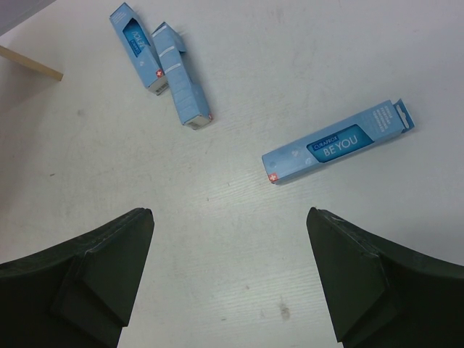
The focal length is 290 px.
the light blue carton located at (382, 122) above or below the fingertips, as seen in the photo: above
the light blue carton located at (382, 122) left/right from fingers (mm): 169 to the right
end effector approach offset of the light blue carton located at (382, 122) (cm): 16.0
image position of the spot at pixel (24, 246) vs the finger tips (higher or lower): lower
